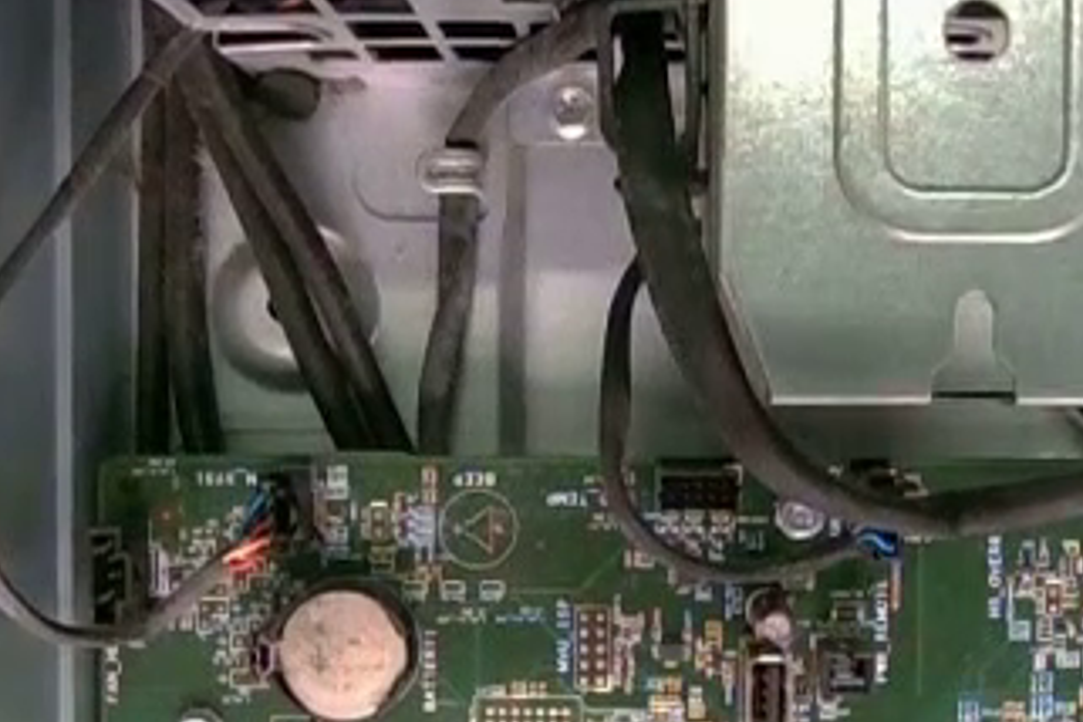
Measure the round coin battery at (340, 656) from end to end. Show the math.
True size ≈ 2.2 cm
Edges: (296, 701), (397, 601)
Size in pixels = √((397 - 296)² + (701 - 601)²) = 142 px
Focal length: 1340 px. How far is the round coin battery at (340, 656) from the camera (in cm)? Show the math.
Depth = focal length · true size / size in pixels = 1340 · 2.2 / 142 = 20.8 cm
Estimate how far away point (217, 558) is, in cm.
19.0
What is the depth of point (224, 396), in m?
0.227
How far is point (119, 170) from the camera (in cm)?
21.8
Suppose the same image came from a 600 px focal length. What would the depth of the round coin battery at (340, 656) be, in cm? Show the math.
Depth = focal length · true size / size in pixels = 600 · 2.2 / 142 = 9.3 cm
